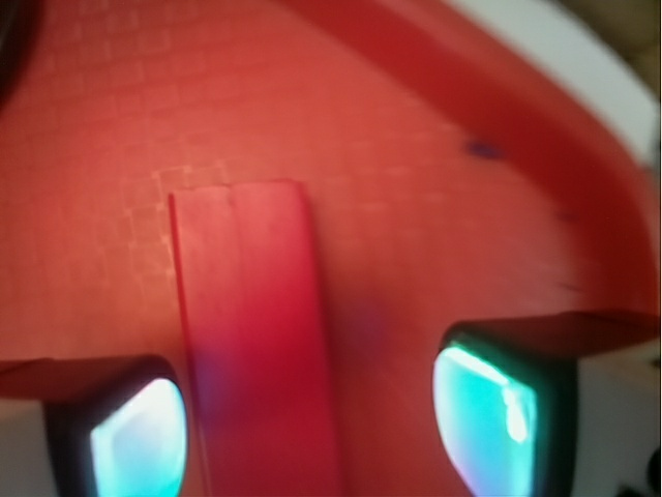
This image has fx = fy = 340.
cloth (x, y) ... not in the image
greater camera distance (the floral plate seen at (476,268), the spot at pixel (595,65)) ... floral plate not found
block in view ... yes
